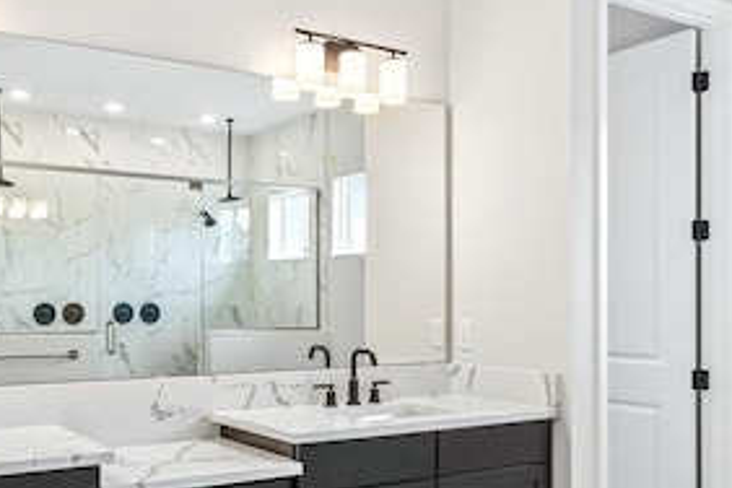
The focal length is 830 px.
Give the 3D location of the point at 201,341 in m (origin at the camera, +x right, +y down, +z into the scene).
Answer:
(-0.58, 0.34, 2.84)

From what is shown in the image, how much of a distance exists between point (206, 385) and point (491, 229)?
4.19ft

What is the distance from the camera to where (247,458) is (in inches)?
98.4

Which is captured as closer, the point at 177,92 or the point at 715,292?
the point at 177,92

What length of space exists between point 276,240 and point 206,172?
0.37 metres

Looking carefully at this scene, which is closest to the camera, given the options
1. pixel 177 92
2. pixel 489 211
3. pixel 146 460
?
pixel 146 460

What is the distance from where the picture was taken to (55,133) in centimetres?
261

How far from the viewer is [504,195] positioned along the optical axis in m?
3.29

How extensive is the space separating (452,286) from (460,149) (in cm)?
56

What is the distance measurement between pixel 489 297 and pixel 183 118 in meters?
1.36

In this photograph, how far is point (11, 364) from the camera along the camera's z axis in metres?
2.43

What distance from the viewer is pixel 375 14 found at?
11.1ft

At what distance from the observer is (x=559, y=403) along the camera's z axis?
9.99 ft

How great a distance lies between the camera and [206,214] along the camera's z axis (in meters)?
2.90

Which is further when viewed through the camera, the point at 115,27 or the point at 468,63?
the point at 468,63

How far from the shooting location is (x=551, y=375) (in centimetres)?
306

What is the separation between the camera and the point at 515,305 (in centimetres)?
321

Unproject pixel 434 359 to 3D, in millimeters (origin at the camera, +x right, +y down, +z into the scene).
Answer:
(272, 480, 3423)

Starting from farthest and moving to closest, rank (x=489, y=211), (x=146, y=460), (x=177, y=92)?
(x=489, y=211) > (x=177, y=92) > (x=146, y=460)

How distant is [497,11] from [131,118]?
1.51 meters

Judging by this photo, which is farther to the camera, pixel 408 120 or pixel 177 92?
pixel 408 120

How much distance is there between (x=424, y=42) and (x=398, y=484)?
1.81 metres

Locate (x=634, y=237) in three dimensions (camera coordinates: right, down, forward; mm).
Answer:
(1201, -16, 3944)
